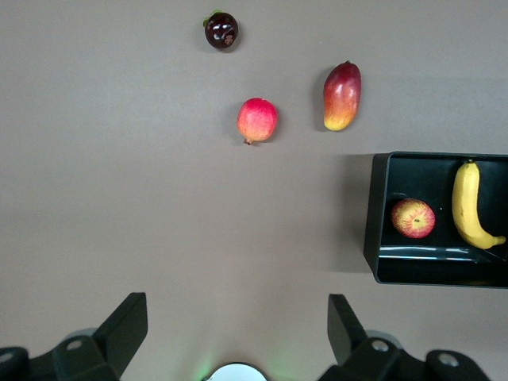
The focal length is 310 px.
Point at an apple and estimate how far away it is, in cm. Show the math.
Location: (413, 218)
Endpoints: (413, 198), (413, 238)
Size in pixels = 238 - 198 = 40 px
Real size ≈ 7.6 cm
Depth = focal length · real size / size in pixels = 310 · 7.6 / 40 = 58.9 cm
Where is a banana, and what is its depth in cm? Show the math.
Location: (464, 196)
Endpoints: (457, 171), (487, 249)
Size in pixels = √((487 - 457)² + (249 - 171)²) = 84 px
Real size ≈ 17.3 cm
Depth = focal length · real size / size in pixels = 310 · 17.3 / 84 = 63.8 cm
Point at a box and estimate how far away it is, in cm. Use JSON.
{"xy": [440, 258], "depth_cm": 65.4}
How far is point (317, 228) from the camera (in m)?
0.652
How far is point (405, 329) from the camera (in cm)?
68.8
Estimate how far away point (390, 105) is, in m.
0.600
